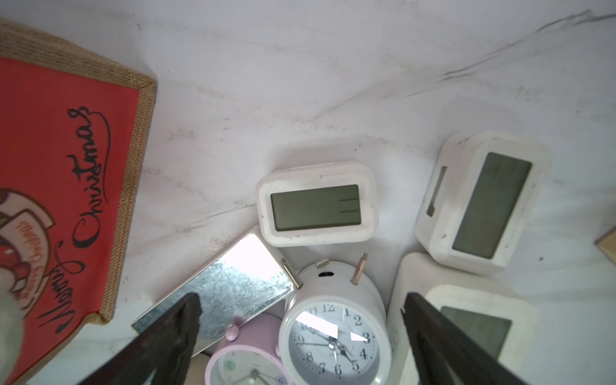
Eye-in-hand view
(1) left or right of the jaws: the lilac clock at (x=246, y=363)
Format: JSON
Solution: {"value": "left"}
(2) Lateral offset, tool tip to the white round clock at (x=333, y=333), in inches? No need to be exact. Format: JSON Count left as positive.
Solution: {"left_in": -1}
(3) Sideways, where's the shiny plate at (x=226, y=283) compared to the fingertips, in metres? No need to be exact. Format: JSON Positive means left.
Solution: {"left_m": 0.07}
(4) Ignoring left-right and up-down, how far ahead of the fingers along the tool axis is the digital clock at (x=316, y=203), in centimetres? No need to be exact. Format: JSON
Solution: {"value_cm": 7}
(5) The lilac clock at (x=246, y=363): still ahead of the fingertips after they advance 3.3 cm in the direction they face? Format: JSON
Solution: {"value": true}
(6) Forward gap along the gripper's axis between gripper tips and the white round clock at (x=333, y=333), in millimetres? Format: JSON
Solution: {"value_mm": 38}
